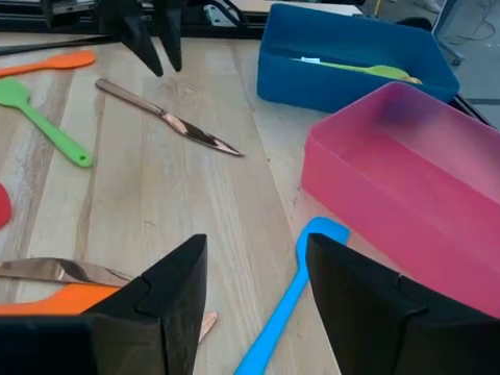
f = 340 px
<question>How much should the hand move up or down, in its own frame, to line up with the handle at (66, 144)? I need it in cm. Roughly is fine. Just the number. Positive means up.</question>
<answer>-3</answer>
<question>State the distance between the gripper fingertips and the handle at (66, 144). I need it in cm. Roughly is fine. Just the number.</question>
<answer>32</answer>
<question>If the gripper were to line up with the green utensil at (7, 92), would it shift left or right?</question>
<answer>left</answer>
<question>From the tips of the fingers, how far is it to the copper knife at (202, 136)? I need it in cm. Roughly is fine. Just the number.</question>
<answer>31</answer>
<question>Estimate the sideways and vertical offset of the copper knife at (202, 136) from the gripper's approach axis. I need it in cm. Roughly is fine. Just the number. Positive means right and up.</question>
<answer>-4, -3</answer>
